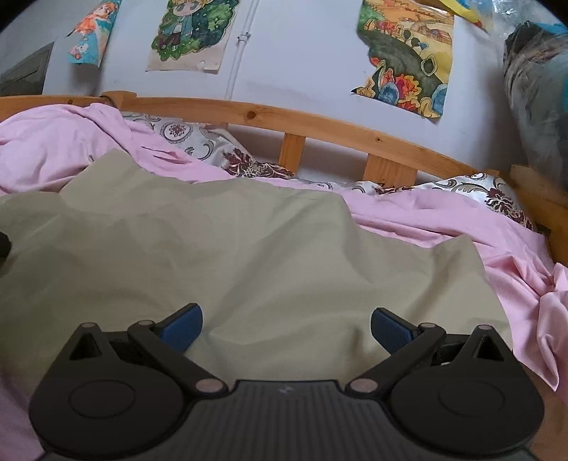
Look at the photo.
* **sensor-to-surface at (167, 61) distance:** 56.2 centimetres
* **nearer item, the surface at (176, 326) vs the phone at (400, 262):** no phone in view
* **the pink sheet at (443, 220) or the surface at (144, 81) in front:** the pink sheet at (443, 220)
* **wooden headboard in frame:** yes
